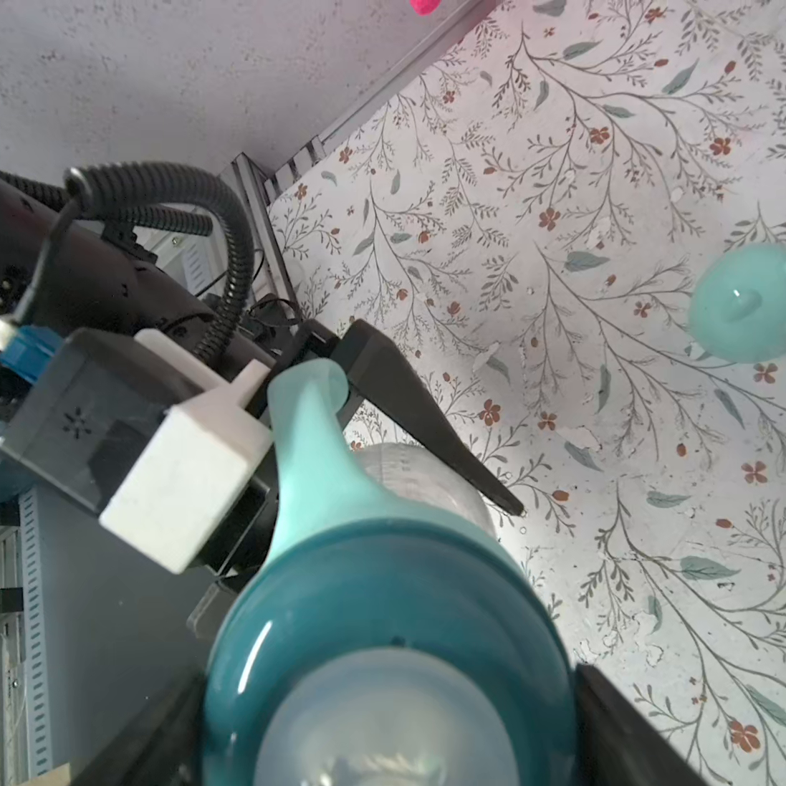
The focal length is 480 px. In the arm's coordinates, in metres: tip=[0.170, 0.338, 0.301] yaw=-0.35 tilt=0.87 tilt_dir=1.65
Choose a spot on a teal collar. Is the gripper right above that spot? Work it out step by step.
Teal collar: pixel (376, 588)
Where the gripper would land: (390, 695)
Offset right in the image: about 0.010 m, ignoring height (the point only appears left of the landing spot because of the viewpoint)
Offset up in the image: about 0.020 m
Image right, in the arm's axes = (cos(yaw), sin(yaw)) = (cos(-0.35), sin(-0.35)) = (0.939, -0.343)
Image up, in the arm's axes = (-sin(yaw), cos(yaw)) = (0.343, 0.939)
Move = offset right * image right + offset up * image up = 0.010 * (0.939, -0.343) + 0.020 * (0.343, 0.939) = (0.016, 0.015) m
Goal = tip + move = (0.170, 0.338) + (0.016, 0.015) = (0.186, 0.353) m
Length of the move = sqrt(0.016^2 + 0.015^2) = 0.022 m
Lined up (within 0.02 m)? 0.022 >= 0.02, so no
